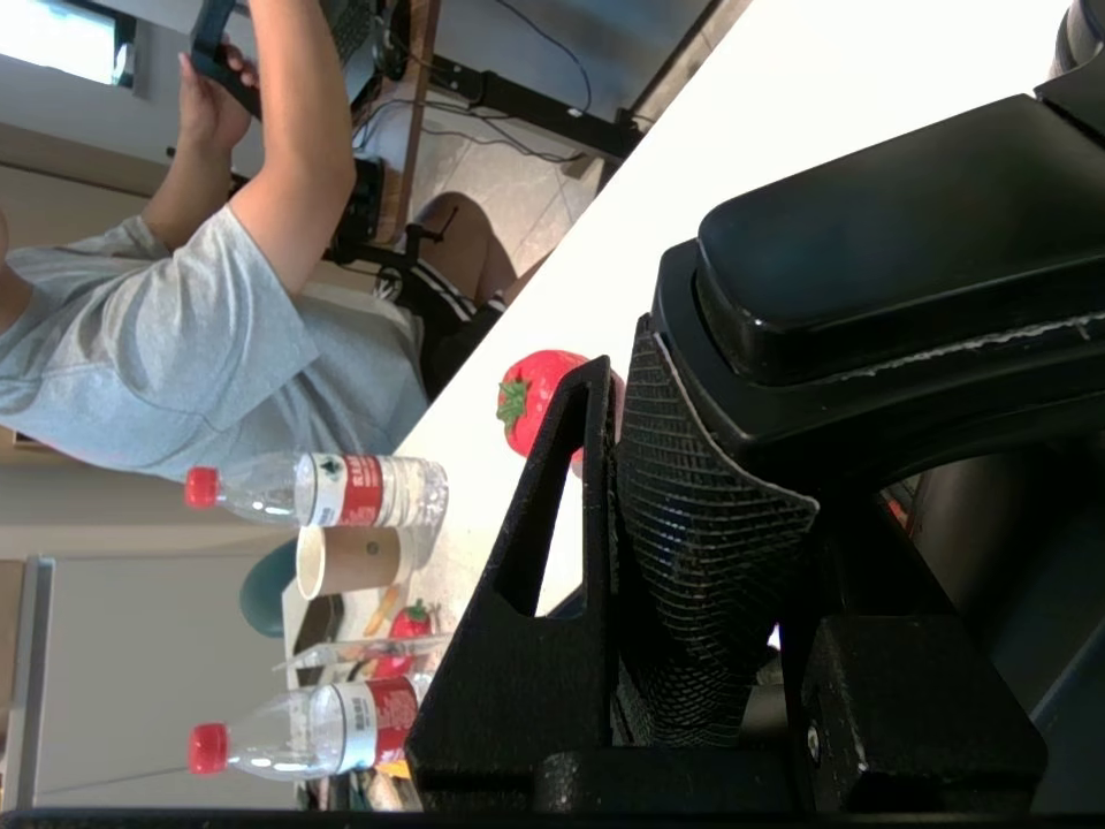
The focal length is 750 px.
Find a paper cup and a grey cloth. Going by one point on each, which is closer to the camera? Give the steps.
Paper cup: pixel (350, 556), depth ≈ 69.2 cm
Grey cloth: pixel (166, 370), depth ≈ 79.5 cm
Compare the depths: 69.2 < 79.5
Answer: paper cup
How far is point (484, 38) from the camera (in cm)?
153.4
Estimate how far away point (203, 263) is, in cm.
78.3
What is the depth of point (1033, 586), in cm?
10.6
